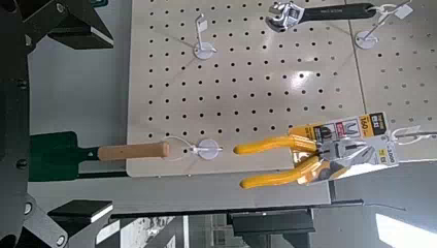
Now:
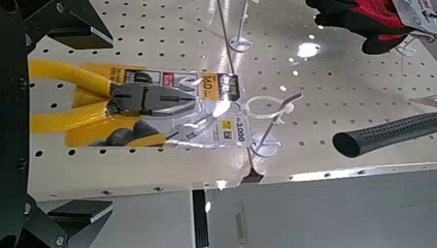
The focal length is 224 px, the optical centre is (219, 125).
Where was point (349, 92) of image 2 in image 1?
out of view
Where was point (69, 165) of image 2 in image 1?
[257, 155]
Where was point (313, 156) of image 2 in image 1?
[424, 148]
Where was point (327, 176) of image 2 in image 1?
[431, 161]
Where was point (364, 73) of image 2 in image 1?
out of view
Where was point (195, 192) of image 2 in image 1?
hidden
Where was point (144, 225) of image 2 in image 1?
[299, 187]
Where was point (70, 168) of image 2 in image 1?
[258, 157]
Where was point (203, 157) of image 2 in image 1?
hidden
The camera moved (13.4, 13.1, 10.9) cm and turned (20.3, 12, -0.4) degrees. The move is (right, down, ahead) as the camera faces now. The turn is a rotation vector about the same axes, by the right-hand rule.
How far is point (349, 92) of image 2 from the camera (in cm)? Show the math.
In image 1: out of view, so can't triangulate
Depth by eye ≈ 33.4 cm
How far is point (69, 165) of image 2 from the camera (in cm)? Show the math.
In image 1: (257, 155)
Lens distortion: small
Corrected for the turn = (257, 155) rotated by (-20.3, -12, 0.4) degrees = (210, 243)
Disparity in x = 210 - 69 = 141 px
Pixels from centre = 210 - 219 = -9 px
Depth = (focal length * move right - pixels from centre * move ahead) / disparity = (224 * 13.4 - (-9) * 10.9) / 141 = (3001.6 - (-98.1)) / 141 = 3099.7 / 141 = 22.0 cm
